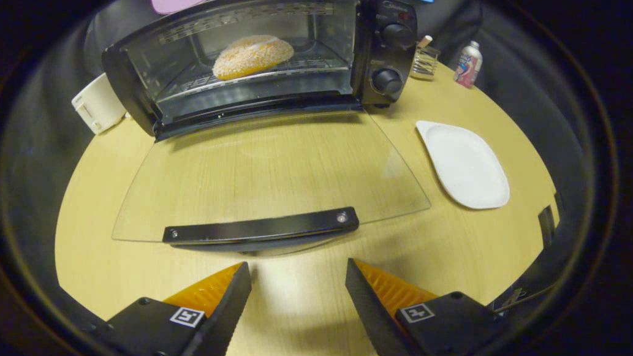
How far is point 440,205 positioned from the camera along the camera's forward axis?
0.589 ft

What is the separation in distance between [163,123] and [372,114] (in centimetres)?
28.0

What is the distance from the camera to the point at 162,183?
0.620ft

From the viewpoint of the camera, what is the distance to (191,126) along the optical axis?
0.659ft

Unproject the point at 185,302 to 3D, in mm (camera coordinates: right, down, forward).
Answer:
(-67, 74, 67)

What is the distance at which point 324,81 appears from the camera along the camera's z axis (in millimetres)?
211

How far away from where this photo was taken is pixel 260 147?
0.218 meters

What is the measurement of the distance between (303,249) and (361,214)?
62 millimetres

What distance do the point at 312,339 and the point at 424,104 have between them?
0.396m

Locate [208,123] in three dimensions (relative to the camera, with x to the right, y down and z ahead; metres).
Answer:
(-0.124, -0.076, 0.203)

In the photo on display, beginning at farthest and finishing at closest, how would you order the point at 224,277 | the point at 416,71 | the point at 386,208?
1. the point at 416,71
2. the point at 386,208
3. the point at 224,277

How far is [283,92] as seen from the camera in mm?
215

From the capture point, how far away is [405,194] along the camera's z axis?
0.187 meters

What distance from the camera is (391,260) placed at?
0.493ft

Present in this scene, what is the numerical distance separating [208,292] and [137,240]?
0.492ft

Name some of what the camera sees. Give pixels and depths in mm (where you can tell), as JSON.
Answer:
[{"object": "toaster oven", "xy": [266, 58]}, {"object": "worktop", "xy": [298, 322], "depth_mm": 117}, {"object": "bare white plate", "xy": [466, 165], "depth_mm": 206}]

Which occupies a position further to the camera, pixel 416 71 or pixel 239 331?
pixel 416 71

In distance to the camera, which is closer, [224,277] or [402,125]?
[224,277]
